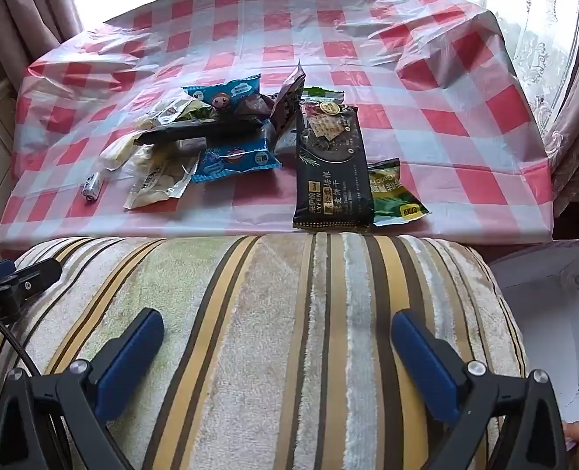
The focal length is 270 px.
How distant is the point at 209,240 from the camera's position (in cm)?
15.9

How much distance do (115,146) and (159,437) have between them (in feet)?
1.084

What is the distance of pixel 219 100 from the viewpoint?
23.1cm

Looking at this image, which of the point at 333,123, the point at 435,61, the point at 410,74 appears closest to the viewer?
the point at 333,123

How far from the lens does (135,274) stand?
13.0cm

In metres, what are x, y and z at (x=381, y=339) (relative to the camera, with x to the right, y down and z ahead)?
(0.039, 0.044, 0.103)

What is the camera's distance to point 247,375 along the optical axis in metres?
0.090

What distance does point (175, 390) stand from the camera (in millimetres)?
84

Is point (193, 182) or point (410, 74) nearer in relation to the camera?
point (193, 182)

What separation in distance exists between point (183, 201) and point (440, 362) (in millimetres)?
234

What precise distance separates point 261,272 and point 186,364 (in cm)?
5.6

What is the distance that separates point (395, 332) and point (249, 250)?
0.278ft

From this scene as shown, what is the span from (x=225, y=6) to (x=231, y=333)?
2.138 ft

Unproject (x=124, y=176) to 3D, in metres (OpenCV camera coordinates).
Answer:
(-0.192, -0.069, 0.267)

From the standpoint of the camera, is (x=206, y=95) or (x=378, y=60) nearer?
(x=206, y=95)

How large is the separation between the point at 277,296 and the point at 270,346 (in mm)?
24

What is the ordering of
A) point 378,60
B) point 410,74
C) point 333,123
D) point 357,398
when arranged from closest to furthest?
1. point 357,398
2. point 333,123
3. point 410,74
4. point 378,60

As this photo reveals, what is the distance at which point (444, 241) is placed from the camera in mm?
181

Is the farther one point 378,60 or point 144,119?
point 378,60

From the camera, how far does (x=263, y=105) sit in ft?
0.920

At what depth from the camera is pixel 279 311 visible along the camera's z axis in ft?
0.367

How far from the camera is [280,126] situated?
0.862 feet

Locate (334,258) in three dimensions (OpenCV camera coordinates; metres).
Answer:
(0.024, 0.012, 0.138)
